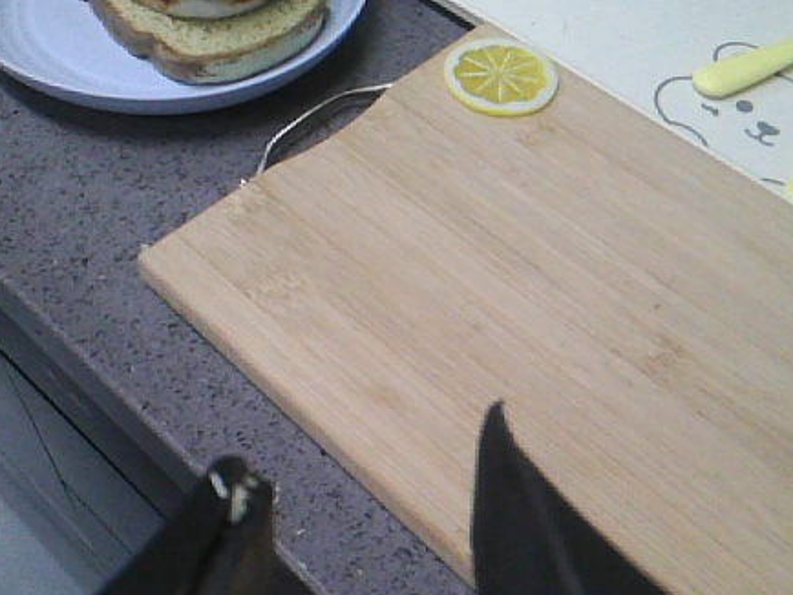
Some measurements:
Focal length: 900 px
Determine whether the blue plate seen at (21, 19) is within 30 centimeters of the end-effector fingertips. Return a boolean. false
